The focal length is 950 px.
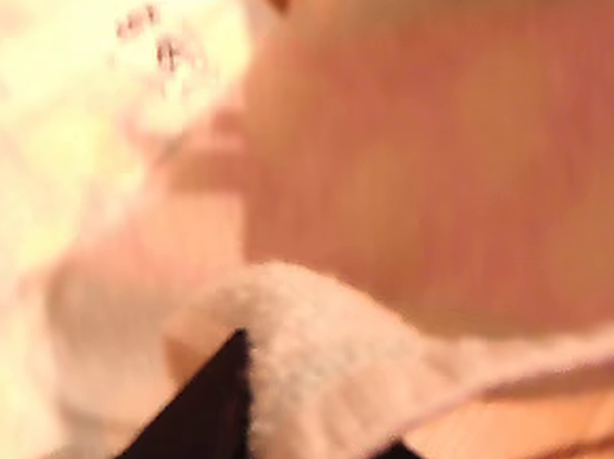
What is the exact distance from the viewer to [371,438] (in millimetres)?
95

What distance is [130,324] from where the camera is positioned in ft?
0.931

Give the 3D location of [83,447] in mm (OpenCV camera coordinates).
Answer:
(-63, 62, 273)

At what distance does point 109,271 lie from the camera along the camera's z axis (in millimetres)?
289

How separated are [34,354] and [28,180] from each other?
2.21 inches

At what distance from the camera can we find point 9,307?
11.11 inches

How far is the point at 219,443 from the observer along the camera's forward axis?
0.099 metres

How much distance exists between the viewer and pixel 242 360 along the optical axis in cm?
12.0

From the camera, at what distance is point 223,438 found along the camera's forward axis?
10.0 centimetres

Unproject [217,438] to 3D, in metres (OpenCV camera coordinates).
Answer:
(-0.009, 0.021, 0.100)

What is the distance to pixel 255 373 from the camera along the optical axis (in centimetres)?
11.7

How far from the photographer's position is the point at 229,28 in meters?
0.335

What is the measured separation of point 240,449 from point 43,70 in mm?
235

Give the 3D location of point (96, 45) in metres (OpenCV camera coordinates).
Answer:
(-0.072, -0.063, 0.321)
